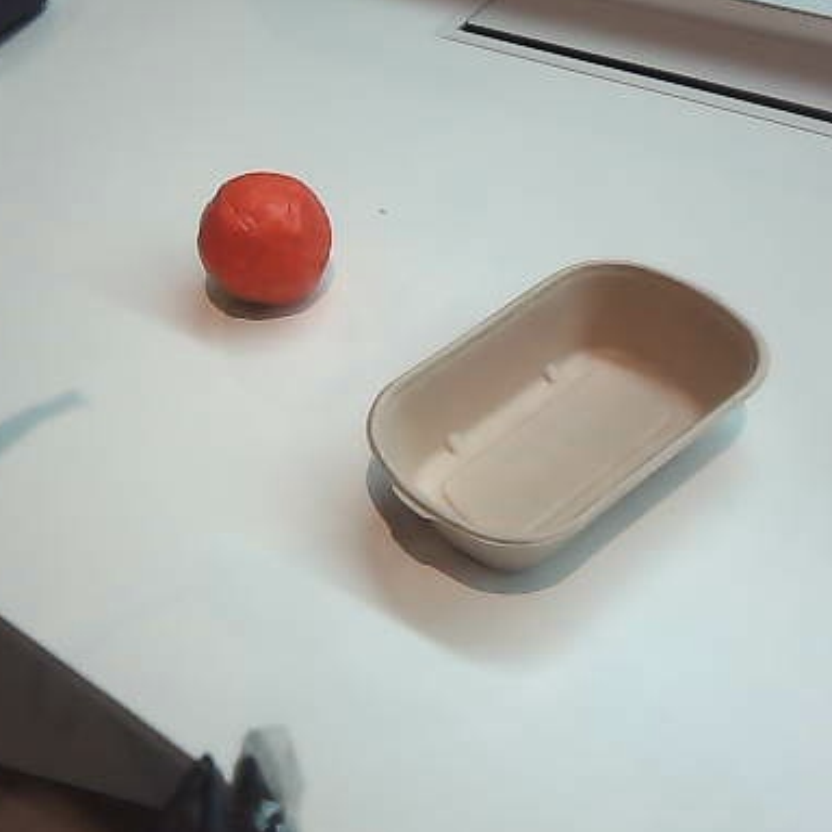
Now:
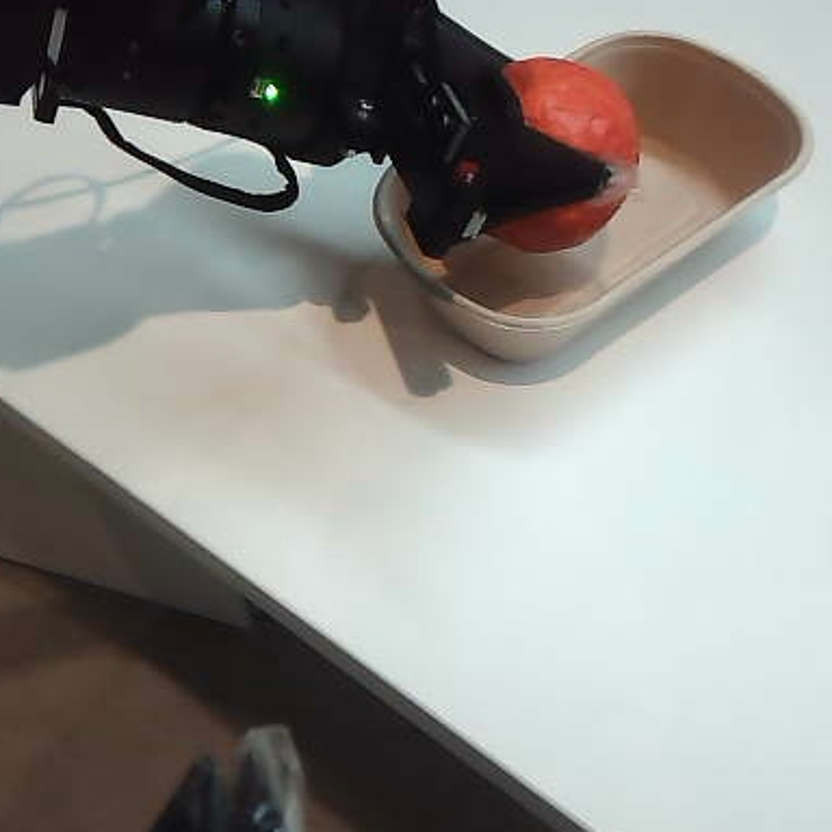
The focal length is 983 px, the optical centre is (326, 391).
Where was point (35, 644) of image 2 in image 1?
out of view
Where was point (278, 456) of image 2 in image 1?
[285, 673]
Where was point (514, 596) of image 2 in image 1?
[522, 814]
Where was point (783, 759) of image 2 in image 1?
out of view
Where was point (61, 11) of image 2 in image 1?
moved
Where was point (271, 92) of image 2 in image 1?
moved
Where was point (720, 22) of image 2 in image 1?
[678, 243]
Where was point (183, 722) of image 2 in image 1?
out of view
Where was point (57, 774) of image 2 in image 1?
out of view
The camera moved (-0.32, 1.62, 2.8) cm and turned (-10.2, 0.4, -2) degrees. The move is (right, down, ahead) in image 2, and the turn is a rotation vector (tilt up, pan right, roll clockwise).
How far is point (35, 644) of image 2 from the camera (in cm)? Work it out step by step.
In image 1: out of view, so can't triangulate
Depth ≈ 114.5 cm
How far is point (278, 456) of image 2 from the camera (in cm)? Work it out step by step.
In image 1: (285, 673)
Lens distortion: small
Without the rotation = (285, 673) rotated by (10.2, -0.4, 2) degrees = (273, 489)
Shift in y = 489 − 456 = 33 px
Pixels from centre = 489 − 391 = 98 px
Depth = (focal length × move down − pixels from centre × move ahead) ÷ shift = (983 × 1.62 − 98 × 2.8) ÷ 33 = (1592.46 − 274.4) ÷ 33 = 1318.06 ÷ 33 = 39.9 cm
